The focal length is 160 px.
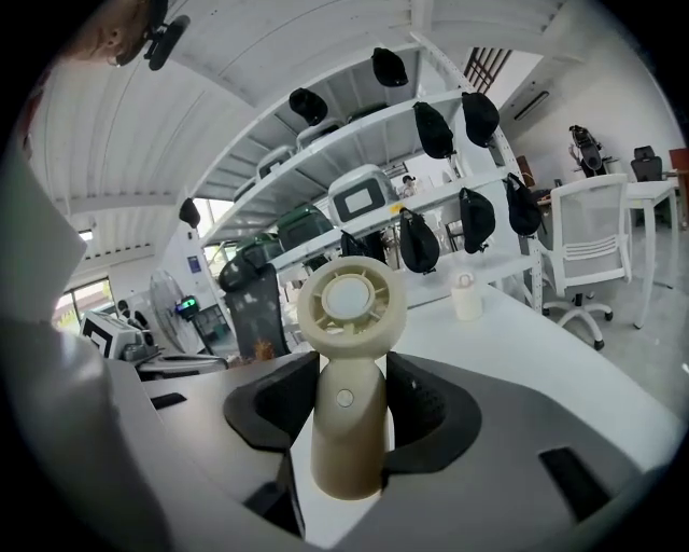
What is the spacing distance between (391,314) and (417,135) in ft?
3.82

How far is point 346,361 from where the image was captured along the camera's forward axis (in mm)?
86

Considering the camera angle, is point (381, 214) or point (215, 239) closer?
point (381, 214)

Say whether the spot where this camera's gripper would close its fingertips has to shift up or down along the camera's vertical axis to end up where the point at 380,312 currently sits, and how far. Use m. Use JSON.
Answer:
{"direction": "up", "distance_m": 0.031}

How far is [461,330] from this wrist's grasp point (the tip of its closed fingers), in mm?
357

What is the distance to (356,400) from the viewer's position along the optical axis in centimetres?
7.5

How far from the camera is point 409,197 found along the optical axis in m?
0.60

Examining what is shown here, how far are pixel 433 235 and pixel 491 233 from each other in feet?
0.74

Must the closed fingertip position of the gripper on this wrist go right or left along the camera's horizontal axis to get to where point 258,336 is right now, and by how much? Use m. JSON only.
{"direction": "left", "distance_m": 0.458}

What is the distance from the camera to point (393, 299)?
0.09 m

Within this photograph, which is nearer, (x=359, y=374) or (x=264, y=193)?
(x=359, y=374)

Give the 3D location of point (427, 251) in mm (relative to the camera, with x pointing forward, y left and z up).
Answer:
(570, -283, 86)

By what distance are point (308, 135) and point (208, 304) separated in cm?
463.4

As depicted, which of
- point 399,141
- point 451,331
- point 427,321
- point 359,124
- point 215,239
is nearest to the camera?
point 451,331

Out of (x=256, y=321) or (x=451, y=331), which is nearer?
(x=451, y=331)

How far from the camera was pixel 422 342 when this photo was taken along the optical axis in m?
0.36

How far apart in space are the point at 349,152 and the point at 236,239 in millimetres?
1207

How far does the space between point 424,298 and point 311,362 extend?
0.62 meters

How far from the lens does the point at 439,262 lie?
3.315 feet

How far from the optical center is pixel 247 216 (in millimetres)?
996

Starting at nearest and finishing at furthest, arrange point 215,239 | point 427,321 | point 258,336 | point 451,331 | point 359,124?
point 451,331, point 427,321, point 359,124, point 258,336, point 215,239

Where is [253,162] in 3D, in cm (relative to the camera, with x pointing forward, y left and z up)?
(99.5, 75.6, 86.9)

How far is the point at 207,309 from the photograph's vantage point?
10.557ft

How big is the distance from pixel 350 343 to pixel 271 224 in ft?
5.34

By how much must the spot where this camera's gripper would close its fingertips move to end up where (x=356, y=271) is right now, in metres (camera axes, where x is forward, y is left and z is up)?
(0.001, -0.010, 0.056)

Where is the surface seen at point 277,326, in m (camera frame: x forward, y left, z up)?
(0.677, 0.334, -0.230)

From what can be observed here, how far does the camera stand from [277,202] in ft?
3.45
